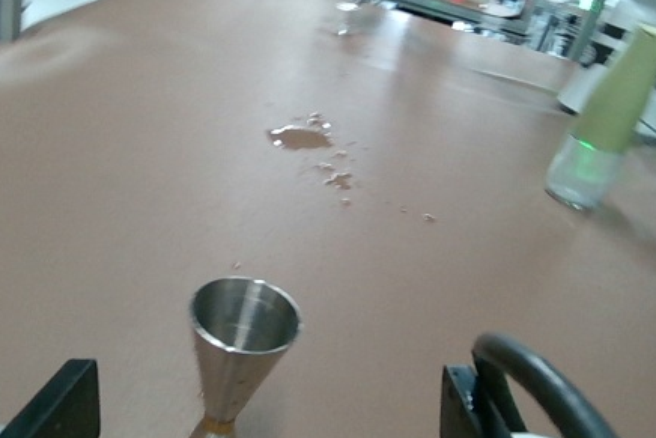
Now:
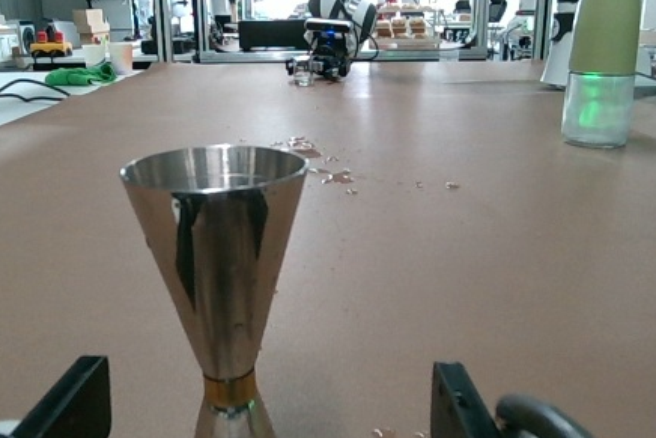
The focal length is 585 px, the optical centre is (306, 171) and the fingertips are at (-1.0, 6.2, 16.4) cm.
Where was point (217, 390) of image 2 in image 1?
[212, 424]
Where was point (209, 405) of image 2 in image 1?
[204, 429]
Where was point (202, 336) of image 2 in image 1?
[212, 401]
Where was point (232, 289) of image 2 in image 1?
[236, 388]
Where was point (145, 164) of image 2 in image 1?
[204, 291]
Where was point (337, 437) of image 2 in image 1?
out of view
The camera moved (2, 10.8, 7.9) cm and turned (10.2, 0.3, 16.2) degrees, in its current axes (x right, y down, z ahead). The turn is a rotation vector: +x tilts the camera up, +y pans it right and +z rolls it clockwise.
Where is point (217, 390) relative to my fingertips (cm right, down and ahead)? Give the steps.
Same point in image 1: (212, 424)
Lens distortion: small
Without the rotation = (212, 424) rotated by (-10.2, -0.3, -16.2) degrees = (297, 578)
Shift in y = 578 - 390 = 188 px
Pixels from centre = 578 - 171 = 407 px
Depth = (focal length * move down - pixels from centre * move ahead) / shift = (585 * 10.8 - 407 * 7.9) / 188 = (6318 - 3215.3) / 188 = 3102.7 / 188 = 16.5 cm
Right of the camera = (x - centre x) * depth / focal length = (217 - 306) * 16.5 / 585 = -2.5 cm
Down from the camera = (y - centre y) * depth / focal length = (390 - 171) * 16.5 / 585 = 6.2 cm
From the fingertips = (right, down, depth) - fingertips = (-2.5, 6.2, 16.5) - (-1.0, 6.2, 16.4) = (-1.5, 0.0, 0.1) cm
Is that point where the fingertips would close? yes
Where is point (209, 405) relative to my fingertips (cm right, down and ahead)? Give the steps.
Same point in image 1: (204, 429)
Lens distortion: small
Without the rotation = (204, 429) rotated by (-10.2, -0.3, -16.2) degrees = (290, 586)
Shift in y = 586 - 405 = 181 px
Pixels from centre = 586 - 171 = 415 px
Depth = (focal length * move down - pixels from centre * move ahead) / shift = (585 * 10.8 - 415 * 7.9) / 181 = (6318 - 3278.5) / 181 = 3039.5 / 181 = 16.8 cm
Right of the camera = (x - centre x) * depth / focal length = (209 - 306) * 16.8 / 585 = -2.8 cm
Down from the camera = (y - centre y) * depth / focal length = (405 - 171) * 16.8 / 585 = 6.7 cm
From the fingertips = (right, down, depth) - fingertips = (-2.8, 6.7, 16.8) - (-1.0, 6.2, 16.4) = (-1.8, 0.5, 0.4) cm
Is that point where the fingertips would close? yes
